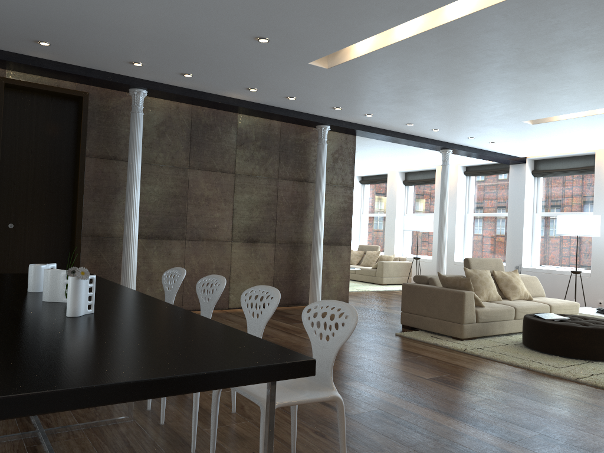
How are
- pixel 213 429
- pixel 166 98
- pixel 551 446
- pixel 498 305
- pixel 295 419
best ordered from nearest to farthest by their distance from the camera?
pixel 213 429
pixel 295 419
pixel 551 446
pixel 498 305
pixel 166 98

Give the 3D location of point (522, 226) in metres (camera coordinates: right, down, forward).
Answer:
(4.71, -0.01, 11.16)

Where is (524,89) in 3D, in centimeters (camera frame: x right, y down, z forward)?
(264, -162, 621)

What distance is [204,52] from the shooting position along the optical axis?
5432 mm

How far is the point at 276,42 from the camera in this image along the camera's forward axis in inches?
199

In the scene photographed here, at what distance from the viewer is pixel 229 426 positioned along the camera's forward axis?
3118 millimetres

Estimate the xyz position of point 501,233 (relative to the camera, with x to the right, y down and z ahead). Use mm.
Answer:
(4557, 155, 11973)

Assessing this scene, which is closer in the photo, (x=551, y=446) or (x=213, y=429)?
(x=213, y=429)

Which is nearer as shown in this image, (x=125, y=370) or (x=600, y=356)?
(x=125, y=370)

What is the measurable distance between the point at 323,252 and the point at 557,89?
4.19m

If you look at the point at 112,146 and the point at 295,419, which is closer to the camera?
the point at 295,419

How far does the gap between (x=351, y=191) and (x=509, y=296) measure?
124 inches

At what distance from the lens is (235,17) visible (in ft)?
14.7

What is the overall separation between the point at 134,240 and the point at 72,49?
2334 millimetres

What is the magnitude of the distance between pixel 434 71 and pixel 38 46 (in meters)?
4.22

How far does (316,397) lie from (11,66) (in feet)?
18.0

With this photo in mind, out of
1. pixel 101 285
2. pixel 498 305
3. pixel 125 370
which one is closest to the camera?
pixel 125 370

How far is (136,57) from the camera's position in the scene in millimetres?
5688

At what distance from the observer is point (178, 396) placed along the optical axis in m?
3.63

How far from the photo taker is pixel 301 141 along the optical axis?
8391 mm

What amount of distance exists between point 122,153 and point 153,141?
0.44 m

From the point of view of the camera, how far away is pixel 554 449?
9.84 feet

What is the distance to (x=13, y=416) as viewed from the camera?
1.30 meters
